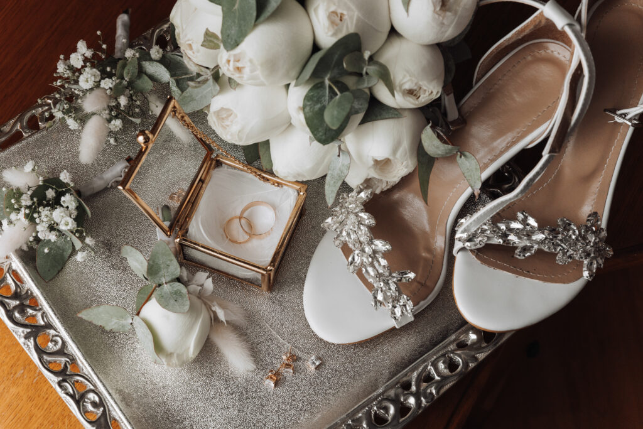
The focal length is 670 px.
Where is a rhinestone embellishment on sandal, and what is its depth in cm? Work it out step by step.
Position in the image: (545, 240)
Edges: (456, 230), (611, 247)
Size in the image = sqrt((611 - 456)^2 + (247 - 230)^2) = 156 px
Physical size: about 9.1 cm
Distance from the camera = focal length * physical size / size in the image = 670 * 9.1 / 156 = 39.1 cm
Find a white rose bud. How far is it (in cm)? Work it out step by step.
Position in the image: (385, 147)
Edges: (346, 182), (425, 119)
Size in the image = sqrt((425 - 346)^2 + (182 - 119)^2) = 101 px
Physical size: about 5.1 cm
Distance from the camera = focal length * physical size / size in the image = 670 * 5.1 / 101 = 33.8 cm
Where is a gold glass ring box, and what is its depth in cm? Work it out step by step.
Position in the image: (213, 201)
Edges: (137, 139), (282, 255)
Size in the image = sqrt((282 - 137)^2 + (255 - 139)^2) = 186 px
Physical size: about 11.1 cm
Distance from the camera = focal length * physical size / size in the image = 670 * 11.1 / 186 = 40.0 cm
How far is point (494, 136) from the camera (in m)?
0.41
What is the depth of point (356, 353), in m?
0.41
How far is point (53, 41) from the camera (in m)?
0.46
